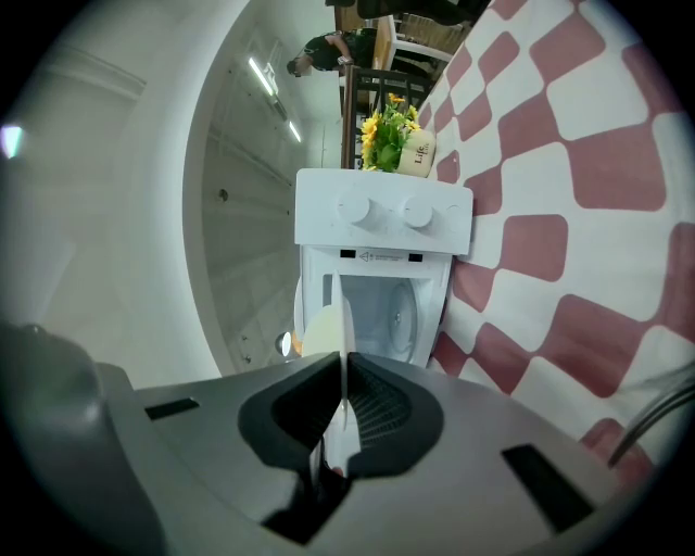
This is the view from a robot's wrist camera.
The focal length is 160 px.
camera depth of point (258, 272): 3.62 m
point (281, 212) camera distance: 4.29 m
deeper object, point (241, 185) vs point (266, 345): Point (266, 345)
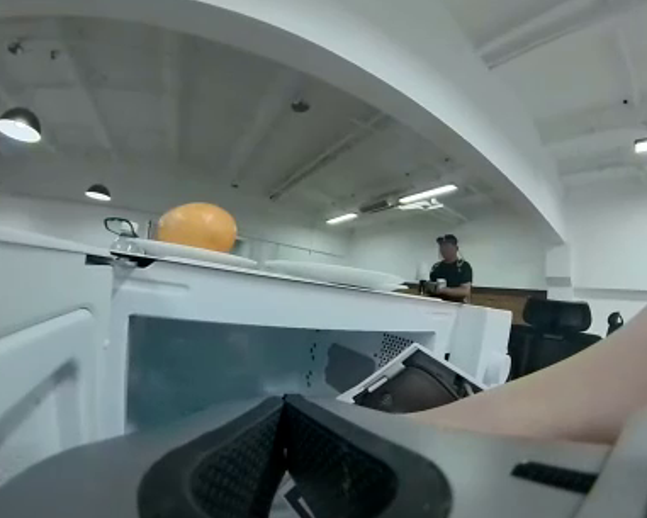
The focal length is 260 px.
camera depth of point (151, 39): 1.69 m
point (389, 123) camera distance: 2.90 m
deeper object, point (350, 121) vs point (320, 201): Point (320, 201)
